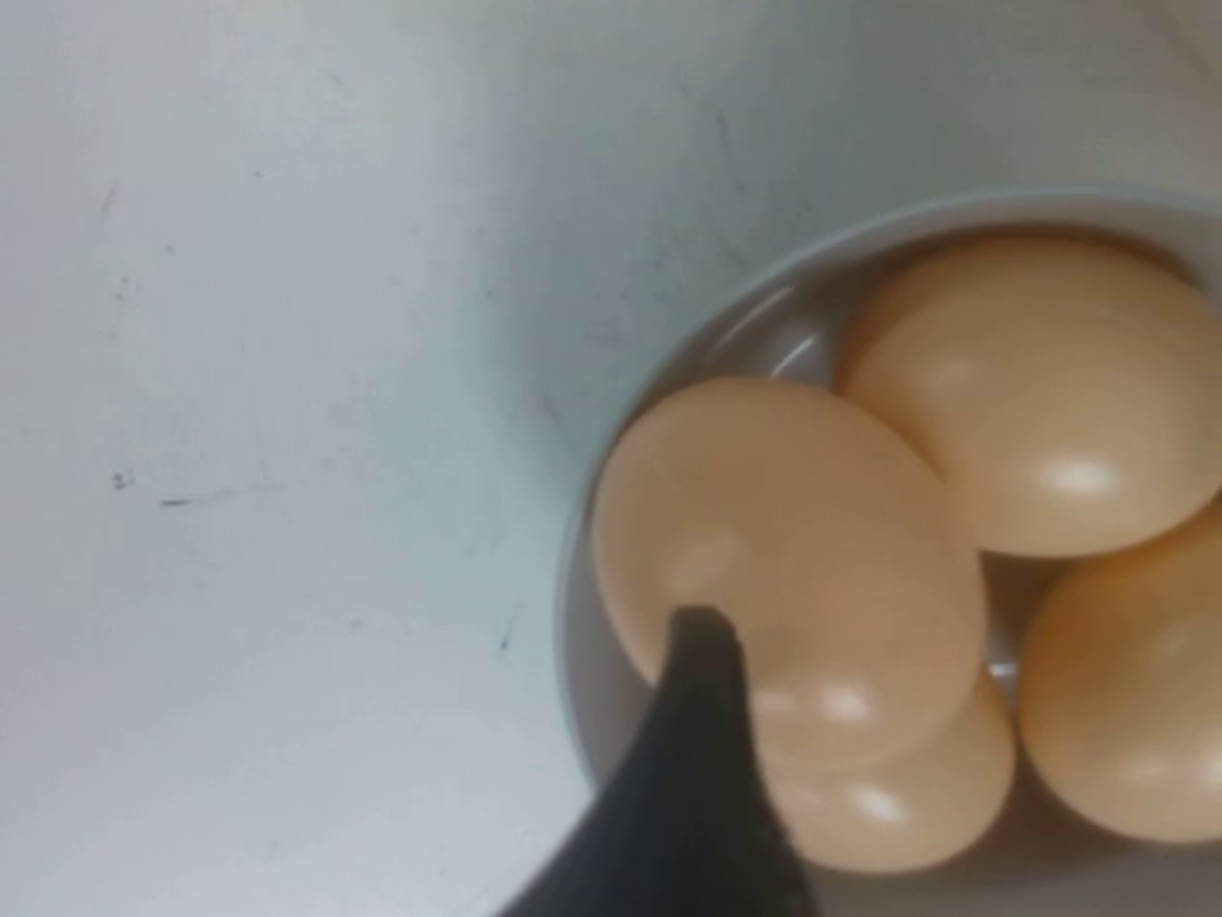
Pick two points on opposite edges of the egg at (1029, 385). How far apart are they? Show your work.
True span ≈ 4.2 cm
Endpoints: (1029, 235), (1029, 554)
Span in the image = 554 − 235 = 319 px
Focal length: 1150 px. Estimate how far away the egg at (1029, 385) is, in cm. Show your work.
Distance from the camera = focal length × true span ÷ span in the image = 1150 × 4.2 ÷ 319 = 15.1 cm
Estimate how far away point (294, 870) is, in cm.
24.2
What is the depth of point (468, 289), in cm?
19.6
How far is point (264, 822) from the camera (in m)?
0.24
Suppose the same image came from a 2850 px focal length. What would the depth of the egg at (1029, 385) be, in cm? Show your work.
Distance from the camera = focal length × true span ÷ span in the image = 2850 × 4.2 ÷ 319 = 37.5 cm
